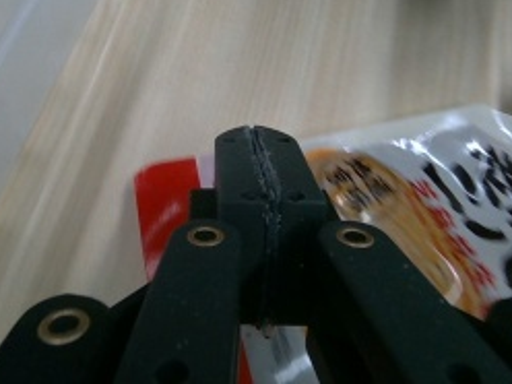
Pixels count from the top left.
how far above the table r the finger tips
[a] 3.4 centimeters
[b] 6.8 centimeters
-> a
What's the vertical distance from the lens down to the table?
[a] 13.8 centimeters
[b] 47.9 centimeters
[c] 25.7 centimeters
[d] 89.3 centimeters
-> a
